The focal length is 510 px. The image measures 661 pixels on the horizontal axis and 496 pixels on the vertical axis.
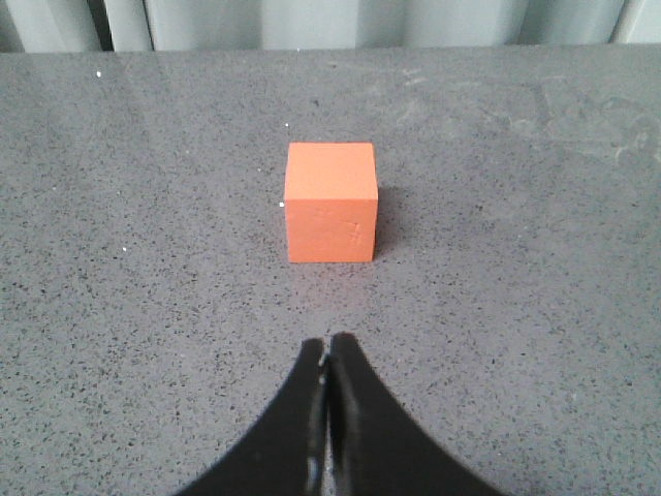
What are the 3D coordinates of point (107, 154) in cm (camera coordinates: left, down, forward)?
(19.2, -7.1, 44.9)

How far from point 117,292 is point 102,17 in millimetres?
377

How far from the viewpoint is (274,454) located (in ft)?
0.23

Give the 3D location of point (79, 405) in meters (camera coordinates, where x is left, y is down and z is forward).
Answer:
(0.141, 0.096, 0.292)

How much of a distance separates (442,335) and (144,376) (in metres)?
0.18

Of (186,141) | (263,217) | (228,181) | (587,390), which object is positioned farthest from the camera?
(186,141)

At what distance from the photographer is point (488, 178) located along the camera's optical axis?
1.401ft

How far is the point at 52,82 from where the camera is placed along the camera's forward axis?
1.742 feet

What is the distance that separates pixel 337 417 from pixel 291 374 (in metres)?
0.01

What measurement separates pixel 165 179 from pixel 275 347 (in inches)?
7.48

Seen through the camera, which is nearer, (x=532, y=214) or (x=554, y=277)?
(x=554, y=277)

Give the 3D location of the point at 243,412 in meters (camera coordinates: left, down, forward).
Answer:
(0.047, 0.100, 0.288)

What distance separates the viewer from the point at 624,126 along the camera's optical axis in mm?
476

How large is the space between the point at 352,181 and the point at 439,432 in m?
0.16

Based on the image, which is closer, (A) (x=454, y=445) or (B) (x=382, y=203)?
(A) (x=454, y=445)

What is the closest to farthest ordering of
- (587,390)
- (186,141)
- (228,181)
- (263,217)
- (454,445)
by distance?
(454,445) < (587,390) < (263,217) < (228,181) < (186,141)

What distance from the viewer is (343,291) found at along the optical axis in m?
0.35

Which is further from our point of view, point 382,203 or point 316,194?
point 382,203

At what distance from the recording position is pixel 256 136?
46.7 centimetres

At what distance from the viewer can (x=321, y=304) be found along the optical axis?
0.34 meters

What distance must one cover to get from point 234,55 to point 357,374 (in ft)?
1.77

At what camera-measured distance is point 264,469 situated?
0.07 m

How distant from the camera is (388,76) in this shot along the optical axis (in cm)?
54.0
